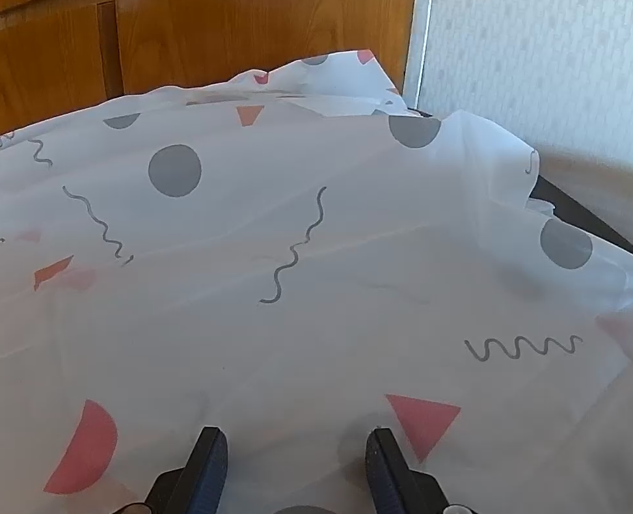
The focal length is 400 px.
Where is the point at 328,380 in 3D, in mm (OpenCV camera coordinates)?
(4, 45, 140)

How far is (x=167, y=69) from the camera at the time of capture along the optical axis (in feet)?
1.281

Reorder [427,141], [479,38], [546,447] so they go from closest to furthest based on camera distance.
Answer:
[546,447] < [427,141] < [479,38]

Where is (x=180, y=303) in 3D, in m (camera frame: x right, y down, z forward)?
(-0.059, 0.019, 0.167)

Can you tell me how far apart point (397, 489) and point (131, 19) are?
17.95 inches

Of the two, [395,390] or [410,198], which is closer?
[395,390]

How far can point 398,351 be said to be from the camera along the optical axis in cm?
15.4

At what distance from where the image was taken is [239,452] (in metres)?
0.114

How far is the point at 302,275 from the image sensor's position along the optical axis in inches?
7.27

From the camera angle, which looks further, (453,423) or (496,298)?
(496,298)

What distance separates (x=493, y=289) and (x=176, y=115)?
0.260 meters

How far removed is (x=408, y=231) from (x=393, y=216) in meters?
0.012

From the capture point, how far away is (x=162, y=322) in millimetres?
157

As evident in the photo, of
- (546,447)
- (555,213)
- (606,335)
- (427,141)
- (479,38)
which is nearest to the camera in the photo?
(546,447)

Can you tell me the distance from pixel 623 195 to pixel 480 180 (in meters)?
0.241

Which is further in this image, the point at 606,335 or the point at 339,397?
the point at 606,335

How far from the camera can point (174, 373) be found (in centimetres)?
13.7

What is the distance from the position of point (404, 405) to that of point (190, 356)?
0.082 metres

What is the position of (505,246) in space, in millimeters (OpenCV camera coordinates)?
(105, -10, 208)

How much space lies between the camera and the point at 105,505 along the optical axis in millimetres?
92

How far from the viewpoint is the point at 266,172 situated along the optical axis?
0.217m

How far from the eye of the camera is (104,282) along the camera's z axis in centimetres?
17.6

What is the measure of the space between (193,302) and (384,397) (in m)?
0.090
